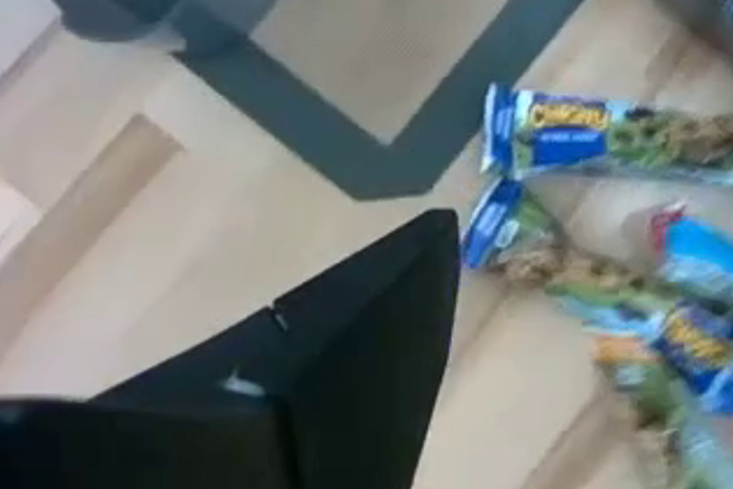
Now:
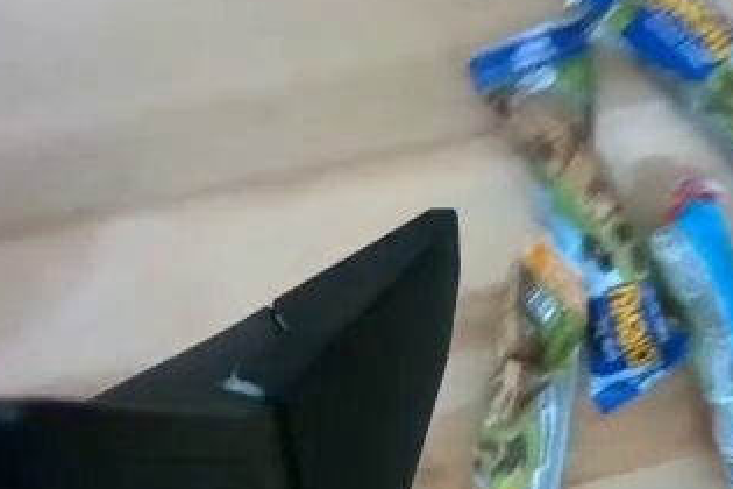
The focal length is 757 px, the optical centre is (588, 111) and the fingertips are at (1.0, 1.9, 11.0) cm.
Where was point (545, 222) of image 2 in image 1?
[587, 318]
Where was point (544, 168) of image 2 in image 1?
[553, 285]
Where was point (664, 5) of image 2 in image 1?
[543, 124]
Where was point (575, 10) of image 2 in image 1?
[494, 170]
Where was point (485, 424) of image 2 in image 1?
out of view
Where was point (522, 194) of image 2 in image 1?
[558, 311]
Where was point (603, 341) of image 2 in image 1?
[686, 364]
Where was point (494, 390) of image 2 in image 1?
[644, 459]
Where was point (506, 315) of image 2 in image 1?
[613, 405]
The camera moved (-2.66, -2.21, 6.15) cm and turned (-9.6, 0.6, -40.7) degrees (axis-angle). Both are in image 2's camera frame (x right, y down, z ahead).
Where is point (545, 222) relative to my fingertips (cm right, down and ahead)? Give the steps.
In image 1: (587, 318)
Lens distortion: small
Corrected for the turn = (587, 318) rotated by (9.6, -0.6, 40.7) degrees = (491, 145)
Shift in y = 145 − 222 = -77 px
Pixels from centre = 145 − 111 = 34 px
Depth = (focal length × move down − pixels from centre × move ahead) / shift = (757 × (-2.21) − 34 × 6.15) / (-77) = (-1672.97 − 209.1) / (-77) = -1882.07 / (-77) = 24.4 cm
Right of the camera = (x − centre x) × depth / focal length = (545 − 588) × 24.4 / 757 = -1.4 cm
Down from the camera = (y − centre y) × depth / focal length = (222 − 111) × 24.4 / 757 = 3.6 cm
Offset = (right, down, depth) − fingertips = (-1.4, 3.6, 24.4) − (1.0, 1.9, 11.0) = (-2.4, 1.7, 13.4) cm
Between the fingers? no
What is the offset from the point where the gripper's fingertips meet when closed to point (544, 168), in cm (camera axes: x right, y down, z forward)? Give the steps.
In image 1: (553, 285)
Lens distortion: small
Corrected for the turn = (553, 285) rotated by (9.6, -0.6, 40.7) degrees = (486, 100)
Shift in y = 100 − 168 = -68 px
Pixels from centre = 100 − 111 = -11 px
Depth = (focal length × move down − pixels from centre × move ahead) / shift = (757 × (-2.21) − (-11) × 6.15) / (-68) = (-1672.97 − (-67.65)) / (-68) = -1605.32 / (-68) = 23.6 cm
Right of the camera = (x − centre x) × depth / focal length = (544 − 588) × 23.6 / 757 = -1.4 cm
Down from the camera = (y − centre y) × depth / focal length = (168 − 111) × 23.6 / 757 = 1.8 cm
Offset = (right, down, depth) − fingertips = (-1.4, 1.8, 23.6) − (1.0, 1.9, 11.0) = (-2.4, -0.1, 12.6) cm
Between the fingers? no
